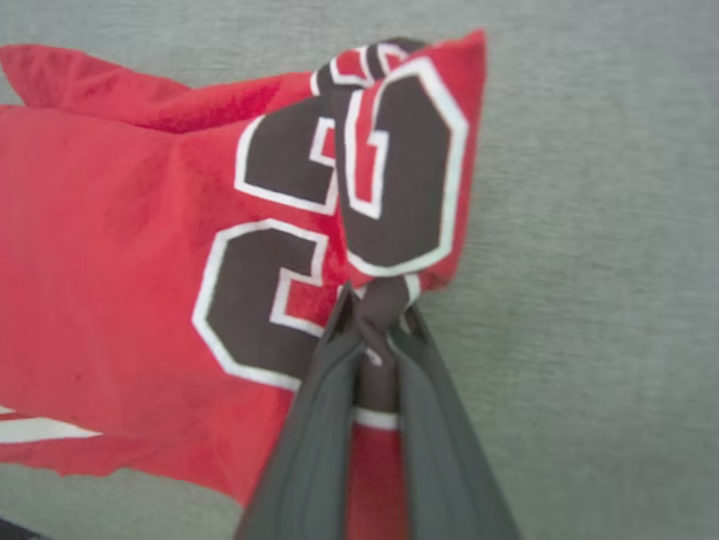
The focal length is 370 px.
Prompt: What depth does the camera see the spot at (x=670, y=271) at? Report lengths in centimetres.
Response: 13 centimetres, roughly.

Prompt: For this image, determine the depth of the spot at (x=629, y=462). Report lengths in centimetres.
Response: About 13 centimetres.

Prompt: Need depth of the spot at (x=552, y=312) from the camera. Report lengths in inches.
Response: 5 inches from the camera.

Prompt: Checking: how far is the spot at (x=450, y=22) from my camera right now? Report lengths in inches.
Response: 6 inches or so.

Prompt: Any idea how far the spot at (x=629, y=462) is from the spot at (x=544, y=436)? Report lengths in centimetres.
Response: ~3 centimetres

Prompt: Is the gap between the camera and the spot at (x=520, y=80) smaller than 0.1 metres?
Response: Nope

